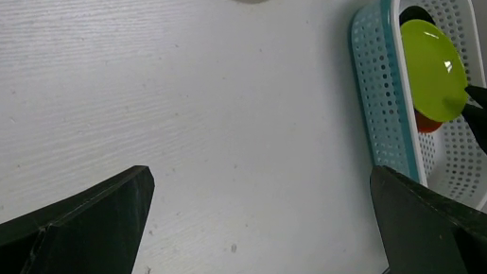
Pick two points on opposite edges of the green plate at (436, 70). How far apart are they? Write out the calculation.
Physical span: about 14.2 cm
Edge pixels: (428, 23), (445, 121)
Apparent span = sqrt((445 - 428)^2 + (121 - 23)^2) = 99 px
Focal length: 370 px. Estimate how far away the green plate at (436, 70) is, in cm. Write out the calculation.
Distance = focal length * physical span / apparent span = 370 * 14.2 / 99 = 53.1 cm
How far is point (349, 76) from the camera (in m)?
0.506
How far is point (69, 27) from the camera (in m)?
0.285
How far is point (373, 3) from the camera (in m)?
0.472
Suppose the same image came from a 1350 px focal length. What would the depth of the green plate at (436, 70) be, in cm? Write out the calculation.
Distance = focal length * physical span / apparent span = 1350 * 14.2 / 99 = 193.6 cm
